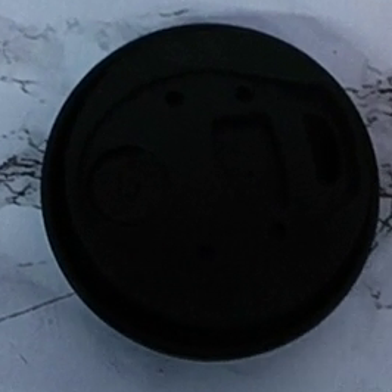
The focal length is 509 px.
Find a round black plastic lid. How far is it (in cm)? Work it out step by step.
Pixel: (209, 206)
Edges: (41, 192), (379, 192)
Size in the image = 379 - 41 = 338 px
Actual size ≈ 8.3 cm
Distance from the camera = focal length * actual size / size in the image = 509 * 8.3 / 338 = 12.5 cm
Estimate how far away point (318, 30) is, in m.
0.153
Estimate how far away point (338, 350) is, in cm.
14.0
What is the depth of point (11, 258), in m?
0.137
